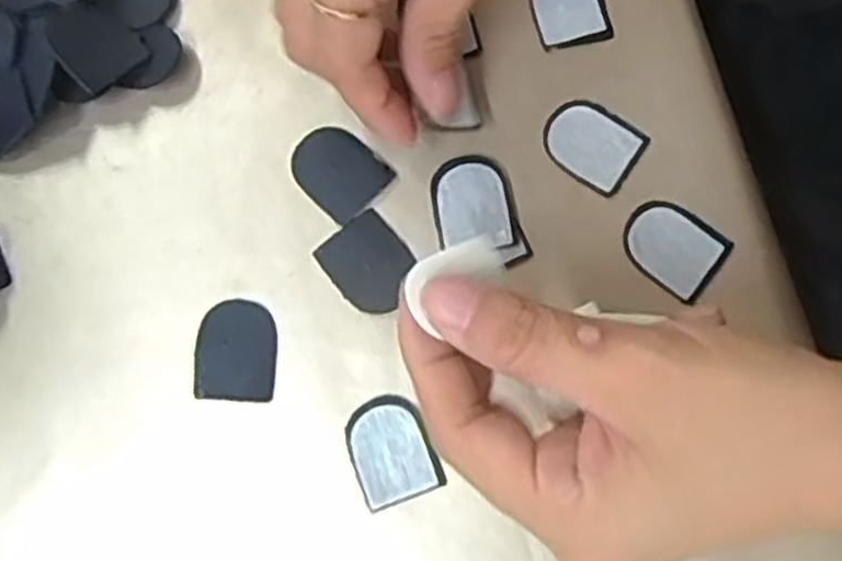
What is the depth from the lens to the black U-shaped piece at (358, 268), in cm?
29.0
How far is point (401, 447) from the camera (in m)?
0.275
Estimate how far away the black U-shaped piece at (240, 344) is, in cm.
28.6
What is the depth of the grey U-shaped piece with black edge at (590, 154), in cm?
30.0
